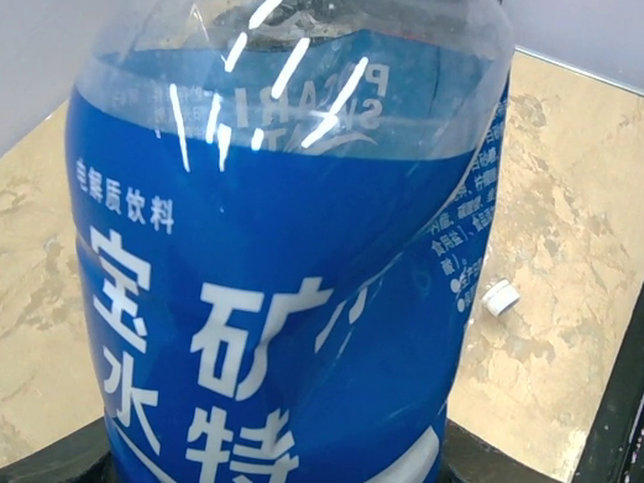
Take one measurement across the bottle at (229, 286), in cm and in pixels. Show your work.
Actual size ≈ 5.1 cm
Endpoints: (83, 286), (475, 286)
Apparent size = 475 - 83 = 392 px
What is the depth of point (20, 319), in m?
0.530
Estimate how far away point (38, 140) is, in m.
0.645
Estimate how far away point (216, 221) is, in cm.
5.2
